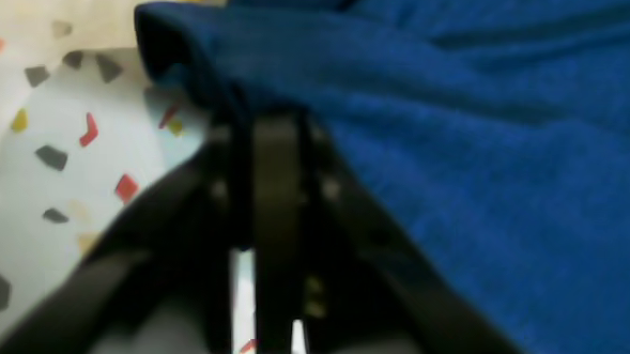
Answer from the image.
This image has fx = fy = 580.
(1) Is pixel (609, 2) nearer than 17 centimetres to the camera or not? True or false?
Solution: false
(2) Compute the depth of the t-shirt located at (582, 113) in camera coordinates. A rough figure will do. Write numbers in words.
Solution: twenty-five centimetres
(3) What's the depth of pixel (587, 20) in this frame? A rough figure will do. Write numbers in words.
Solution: twenty-five centimetres
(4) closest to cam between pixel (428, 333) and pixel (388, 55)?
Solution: pixel (428, 333)
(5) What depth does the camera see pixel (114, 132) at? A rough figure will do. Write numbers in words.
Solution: twenty centimetres
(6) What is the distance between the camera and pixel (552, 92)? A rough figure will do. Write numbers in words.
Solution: twenty-five centimetres
